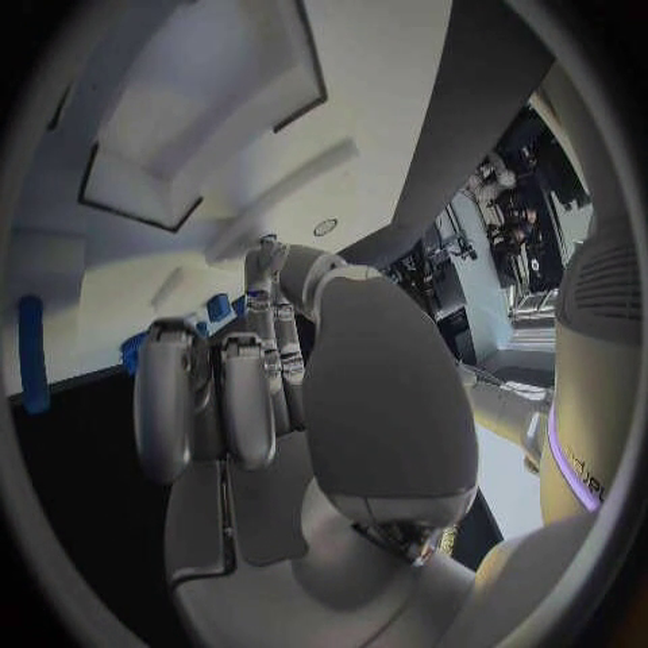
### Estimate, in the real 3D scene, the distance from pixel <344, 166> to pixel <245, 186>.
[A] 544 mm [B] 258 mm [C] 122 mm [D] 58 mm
[D] 58 mm

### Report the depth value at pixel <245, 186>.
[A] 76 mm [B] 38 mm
[A] 76 mm

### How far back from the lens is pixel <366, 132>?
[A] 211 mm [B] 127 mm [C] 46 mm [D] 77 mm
[D] 77 mm

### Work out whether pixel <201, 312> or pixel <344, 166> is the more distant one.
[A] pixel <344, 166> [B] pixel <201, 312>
[B] pixel <201, 312>

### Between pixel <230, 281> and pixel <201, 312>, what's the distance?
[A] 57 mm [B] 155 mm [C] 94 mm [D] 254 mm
[A] 57 mm

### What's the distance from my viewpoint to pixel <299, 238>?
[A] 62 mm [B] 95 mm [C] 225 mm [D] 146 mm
[D] 146 mm

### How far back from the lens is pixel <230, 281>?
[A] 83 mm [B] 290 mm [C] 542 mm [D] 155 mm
[D] 155 mm

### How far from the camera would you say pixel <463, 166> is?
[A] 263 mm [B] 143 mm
[B] 143 mm

